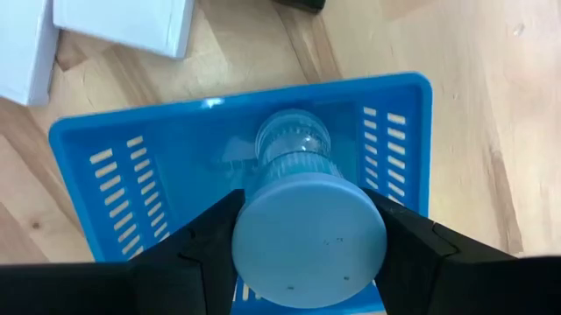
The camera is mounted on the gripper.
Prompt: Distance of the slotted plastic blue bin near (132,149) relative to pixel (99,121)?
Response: 4 cm

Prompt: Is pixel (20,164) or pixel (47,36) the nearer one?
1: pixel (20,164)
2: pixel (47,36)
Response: 2

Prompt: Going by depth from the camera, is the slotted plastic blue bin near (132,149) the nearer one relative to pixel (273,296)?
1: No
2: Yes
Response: 1

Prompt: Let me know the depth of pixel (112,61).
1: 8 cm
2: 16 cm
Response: 2

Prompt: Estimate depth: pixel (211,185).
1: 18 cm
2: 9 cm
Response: 1

